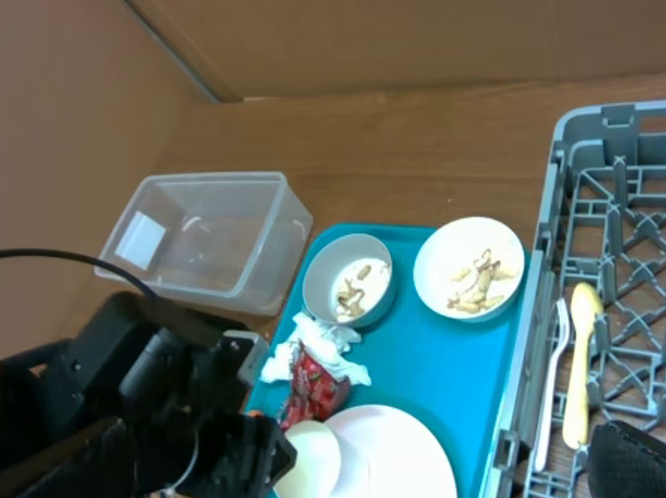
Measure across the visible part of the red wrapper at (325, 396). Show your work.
True size: about 5.7 cm
Edges: (293, 388), (344, 401)
Size in pixels = sqrt((344 - 293)^2 + (401 - 388)^2) = 53 px
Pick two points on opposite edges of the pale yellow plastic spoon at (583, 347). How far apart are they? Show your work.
True size: about 15.0 cm
Edges: (577, 448), (587, 285)
Size in pixels = sqrt((587 - 577)^2 + (448 - 285)^2) = 163 px
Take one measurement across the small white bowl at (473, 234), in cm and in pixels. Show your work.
True size: about 11.9 cm
Edges: (445, 316), (493, 220)
Size in pixels = sqrt((493 - 445)^2 + (316 - 220)^2) = 107 px
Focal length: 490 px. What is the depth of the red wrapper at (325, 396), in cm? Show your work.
Distance = focal length * true size / size in pixels = 490 * 5.7 / 53 = 52.7 cm
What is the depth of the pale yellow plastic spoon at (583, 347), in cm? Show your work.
Distance = focal length * true size / size in pixels = 490 * 15.0 / 163 = 45.1 cm
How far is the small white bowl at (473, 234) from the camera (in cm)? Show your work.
Distance = focal length * true size / size in pixels = 490 * 11.9 / 107 = 54.5 cm
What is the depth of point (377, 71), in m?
0.76
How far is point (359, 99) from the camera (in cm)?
80.7
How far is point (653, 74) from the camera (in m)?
0.58
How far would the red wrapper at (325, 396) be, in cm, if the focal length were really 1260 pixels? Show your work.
Distance = focal length * true size / size in pixels = 1260 * 5.7 / 53 = 135.5 cm
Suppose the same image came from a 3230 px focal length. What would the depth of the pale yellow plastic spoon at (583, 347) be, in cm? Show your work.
Distance = focal length * true size / size in pixels = 3230 * 15.0 / 163 = 297.2 cm
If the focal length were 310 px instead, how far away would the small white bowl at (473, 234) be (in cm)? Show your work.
Distance = focal length * true size / size in pixels = 310 * 11.9 / 107 = 34.5 cm
